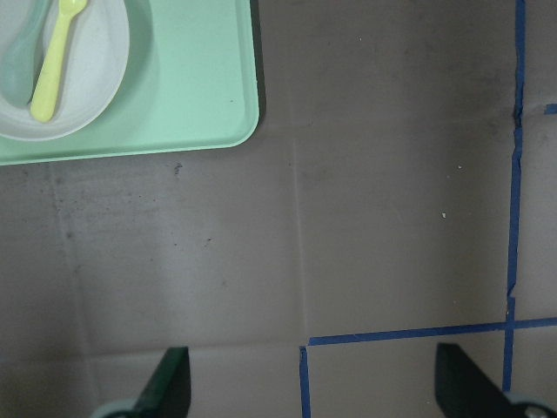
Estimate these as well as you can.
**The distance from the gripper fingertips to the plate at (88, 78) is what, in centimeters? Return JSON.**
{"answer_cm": 36.6}

